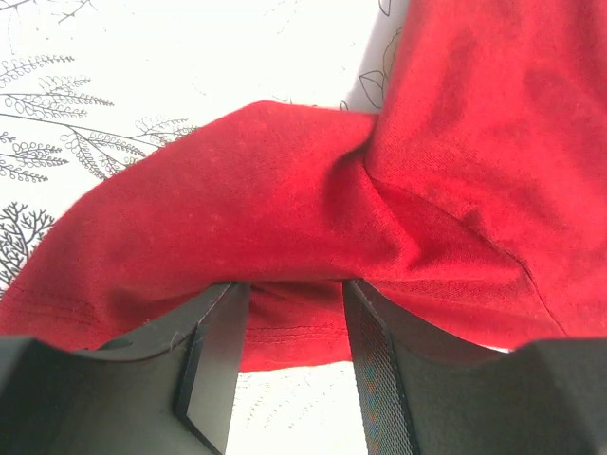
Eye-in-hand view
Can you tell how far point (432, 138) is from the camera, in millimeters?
138
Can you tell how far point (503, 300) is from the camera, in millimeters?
184
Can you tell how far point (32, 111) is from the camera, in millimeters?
98
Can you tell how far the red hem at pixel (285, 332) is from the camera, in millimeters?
163
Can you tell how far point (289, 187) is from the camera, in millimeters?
131
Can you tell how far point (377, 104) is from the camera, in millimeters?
140
